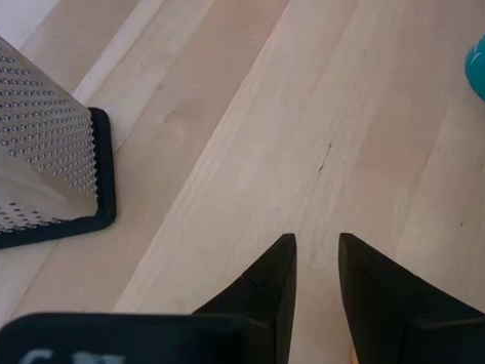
How much does the wrist need to advance for the fingertips to be even with the grater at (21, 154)?
Answer:
approx. 3.1 cm
which direction should the robot hand go, and how much, to face the grater straight on
Answer:
11.6 cm left, 2.3 cm up
